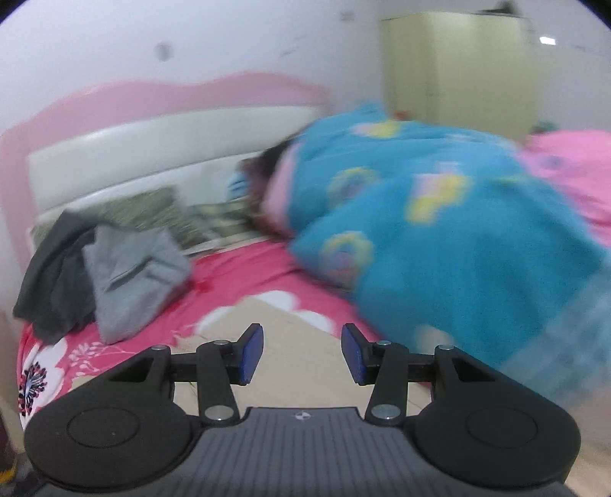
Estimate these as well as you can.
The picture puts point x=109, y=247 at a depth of 496 millimetres.
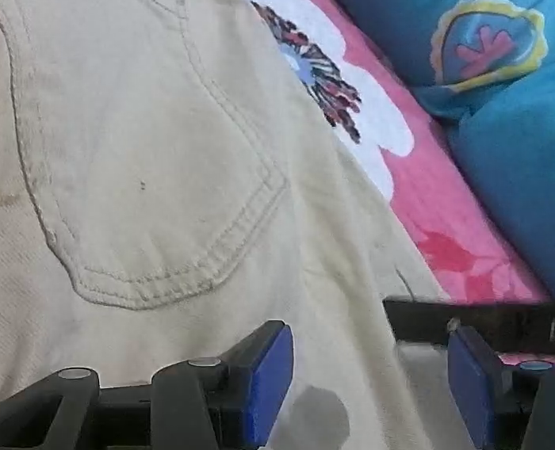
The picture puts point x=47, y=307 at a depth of 117 millimetres.
